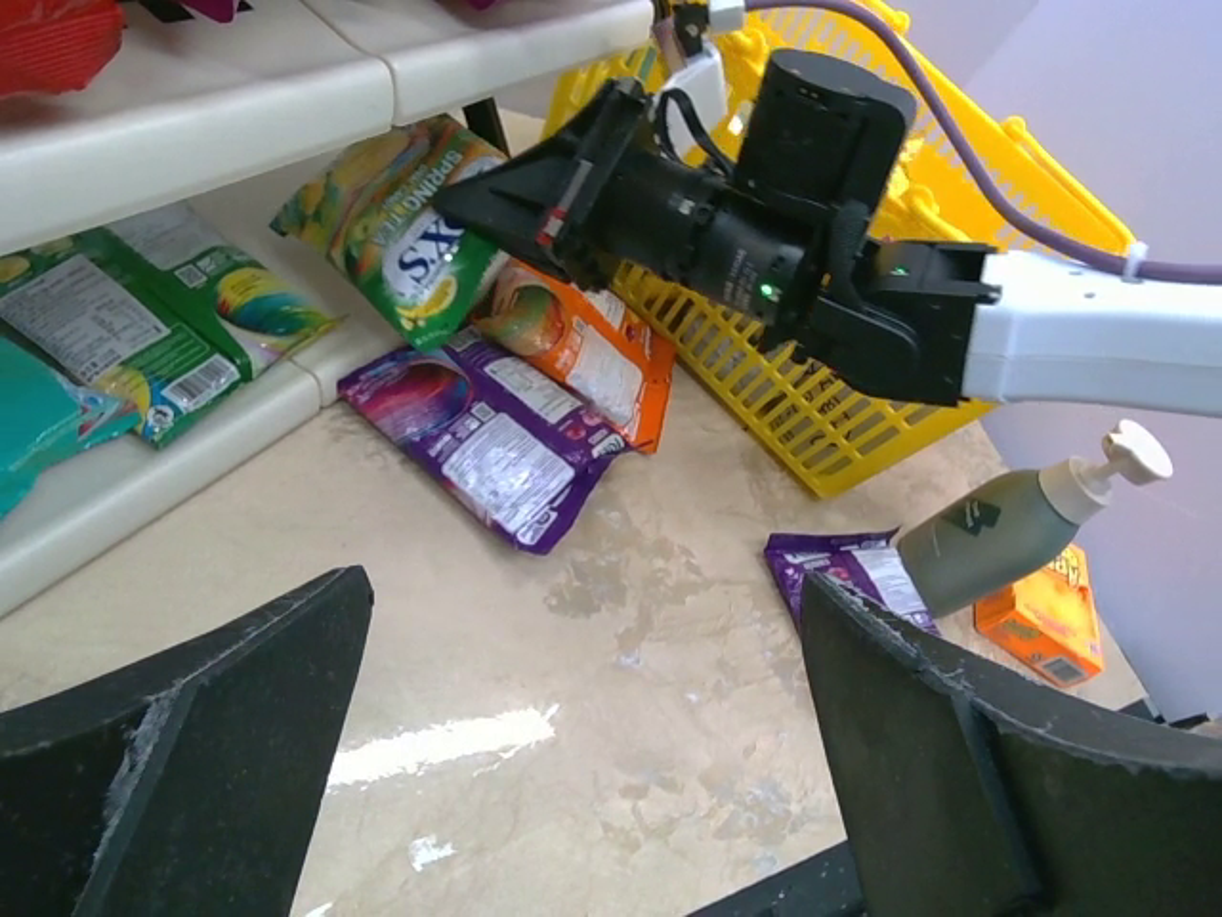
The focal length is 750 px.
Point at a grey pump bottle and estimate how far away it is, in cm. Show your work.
Location: (999, 533)
Edges: (1012, 473), (1060, 552)
Size in the image = √((1060 − 1012)² + (552 − 473)²) = 92 px
Physical size ≈ 6.5 cm
Depth = focal length × physical size / size in the image = 750 × 6.5 / 92 = 53.0 cm
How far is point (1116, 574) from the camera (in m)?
0.774
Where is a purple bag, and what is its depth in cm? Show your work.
Location: (506, 440)
Edges: (385, 356), (585, 500)
Size in the image = √((585 − 385)² + (500 − 356)²) = 246 px
Physical size ≈ 15.8 cm
Depth = focal length × physical size / size in the image = 750 × 15.8 / 246 = 48.2 cm
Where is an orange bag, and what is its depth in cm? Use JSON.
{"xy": [583, 339], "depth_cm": 54.8}
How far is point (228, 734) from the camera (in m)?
0.094
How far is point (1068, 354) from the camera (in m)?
0.317
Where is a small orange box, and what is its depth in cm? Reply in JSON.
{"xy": [1041, 619], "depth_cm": 62.1}
